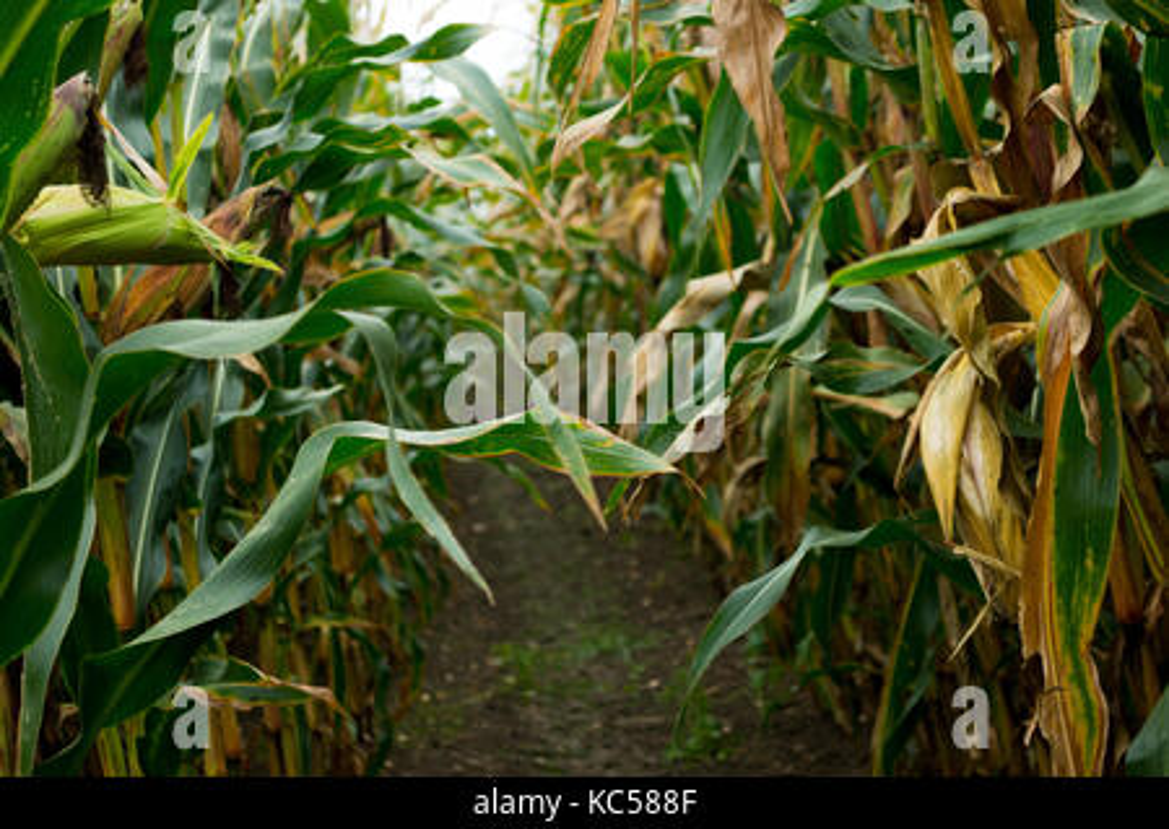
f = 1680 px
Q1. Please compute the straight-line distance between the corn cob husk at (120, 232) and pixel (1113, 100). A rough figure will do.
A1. about 1.0 m

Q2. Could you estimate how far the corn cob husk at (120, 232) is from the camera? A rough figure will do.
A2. about 1.6 m

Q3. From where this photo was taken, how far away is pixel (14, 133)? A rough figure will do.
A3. about 1.5 m

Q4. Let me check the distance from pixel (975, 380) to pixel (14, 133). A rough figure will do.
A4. about 1.0 m

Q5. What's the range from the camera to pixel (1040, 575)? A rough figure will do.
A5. about 1.7 m

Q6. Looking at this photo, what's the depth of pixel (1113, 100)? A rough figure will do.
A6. about 1.8 m

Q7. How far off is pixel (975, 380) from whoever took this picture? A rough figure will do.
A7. about 1.8 m

